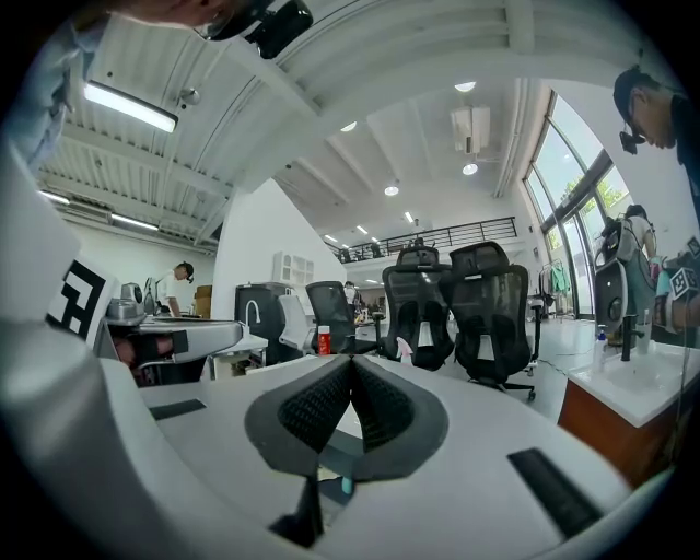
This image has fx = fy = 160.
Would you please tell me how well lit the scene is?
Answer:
The scene is brightly lit by ceiling lights and daylight from the tall windows.
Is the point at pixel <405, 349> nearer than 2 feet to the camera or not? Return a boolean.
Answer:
true
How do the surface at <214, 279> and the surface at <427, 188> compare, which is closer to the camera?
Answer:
the surface at <214, 279>
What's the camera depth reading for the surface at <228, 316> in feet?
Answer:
6 feet
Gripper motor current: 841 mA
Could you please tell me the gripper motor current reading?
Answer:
The gripper motor current is 841 mA.
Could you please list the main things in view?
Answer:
Gripper fingers, office chairs, people, a sink, a faucet, black-and-white markers, ceiling lights, windows, a railing
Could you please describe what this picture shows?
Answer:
A fisheye view from a gripper with dark, textured fingers shows a bright, white-walled workspace with black mesh office chairs, a sink, tall windows and several people.
